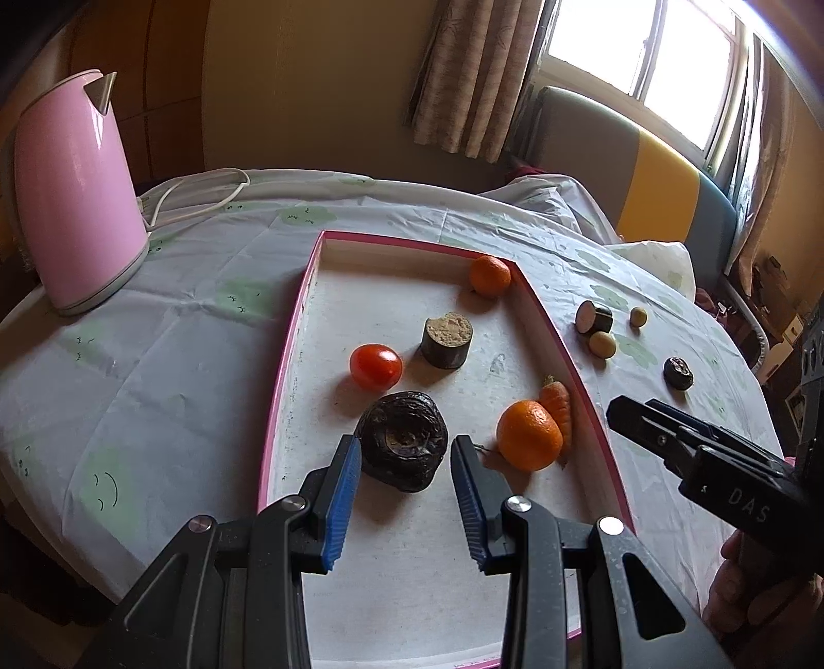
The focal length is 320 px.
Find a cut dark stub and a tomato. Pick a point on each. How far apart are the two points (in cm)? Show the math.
Cut dark stub: at (593, 317), depth ≈ 26.6 cm
Tomato: at (376, 368), depth ≈ 17.5 cm
Gap across the image ≈ 20.3 cm
Depth gap = 26.6 - 17.5 = 9.1 cm
Total distance = √(gap across the image² + depth gap²) = √(20.3² + 9.1²) = 22.2 cm
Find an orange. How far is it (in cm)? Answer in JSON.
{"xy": [530, 440], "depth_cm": 15.3}
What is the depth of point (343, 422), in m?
0.172
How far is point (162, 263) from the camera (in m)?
0.245
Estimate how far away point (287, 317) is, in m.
0.219
